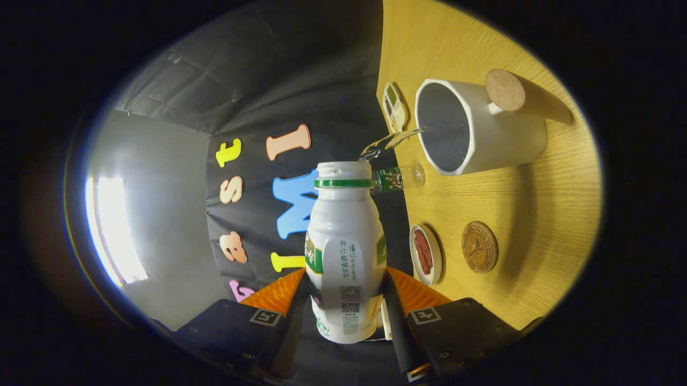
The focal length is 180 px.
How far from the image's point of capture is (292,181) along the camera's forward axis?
853 mm

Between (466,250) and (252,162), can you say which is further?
(252,162)

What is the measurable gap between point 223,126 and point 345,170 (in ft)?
4.41

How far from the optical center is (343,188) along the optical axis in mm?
104

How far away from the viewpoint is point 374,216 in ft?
0.36

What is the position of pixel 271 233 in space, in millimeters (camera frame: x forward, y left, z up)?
(855, 408, -204)

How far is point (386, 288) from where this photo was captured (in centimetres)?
11.4

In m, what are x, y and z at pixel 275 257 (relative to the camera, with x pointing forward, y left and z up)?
(0.842, 0.393, -0.352)

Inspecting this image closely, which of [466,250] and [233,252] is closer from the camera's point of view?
[466,250]

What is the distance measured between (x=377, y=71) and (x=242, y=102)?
853 millimetres

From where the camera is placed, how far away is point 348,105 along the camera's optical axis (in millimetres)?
807

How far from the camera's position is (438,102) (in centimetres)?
9.3

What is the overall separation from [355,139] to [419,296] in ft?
2.73

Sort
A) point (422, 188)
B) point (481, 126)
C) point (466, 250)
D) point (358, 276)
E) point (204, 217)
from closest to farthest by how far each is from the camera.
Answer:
point (481, 126) < point (358, 276) < point (466, 250) < point (422, 188) < point (204, 217)

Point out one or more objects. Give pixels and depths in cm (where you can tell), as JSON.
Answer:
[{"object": "green label", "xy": [397, 178], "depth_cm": 38.1}, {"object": "wooden table", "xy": [536, 203]}, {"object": "cork-ended wooden handle", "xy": [524, 95]}, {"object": "round cork coaster", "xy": [480, 247], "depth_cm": 17.0}, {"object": "white cup", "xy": [473, 128], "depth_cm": 6.1}, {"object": "divided seasoning dish", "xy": [394, 106]}]

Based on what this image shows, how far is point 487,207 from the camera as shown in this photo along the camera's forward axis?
0.16 m

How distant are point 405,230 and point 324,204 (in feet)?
2.36

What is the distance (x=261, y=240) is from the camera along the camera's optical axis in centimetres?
86.3
